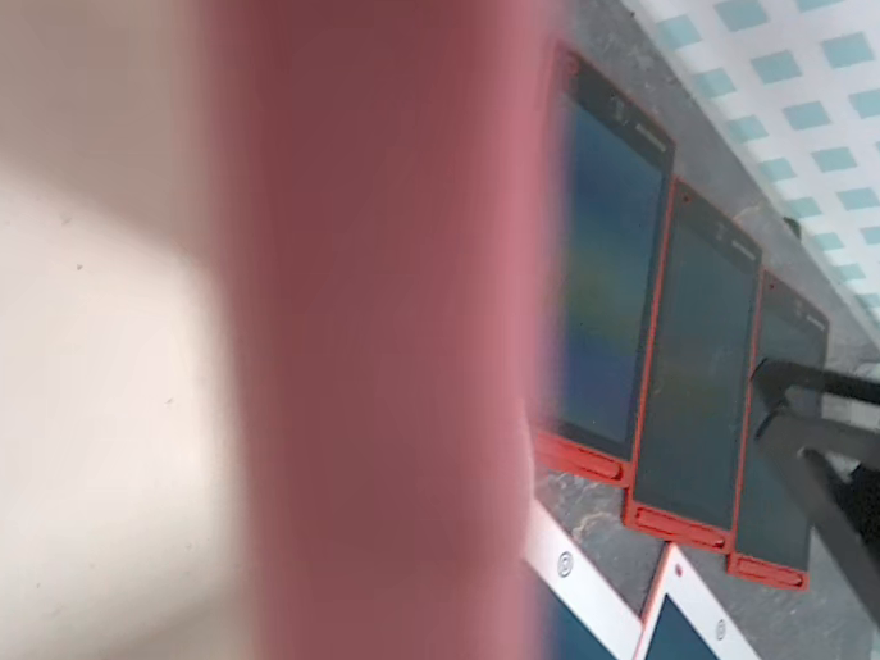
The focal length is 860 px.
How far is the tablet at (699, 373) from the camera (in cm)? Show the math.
True size ≈ 23.5 cm
Edges: (674, 540), (724, 216)
Size in pixels = √((724 - 674)² + (540 - 216)²) = 328 px
Depth = focal length × true size / size in pixels = 860 × 23.5 / 328 = 61.6 cm
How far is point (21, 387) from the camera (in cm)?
27.8
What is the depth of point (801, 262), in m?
0.741
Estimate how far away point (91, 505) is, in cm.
29.1
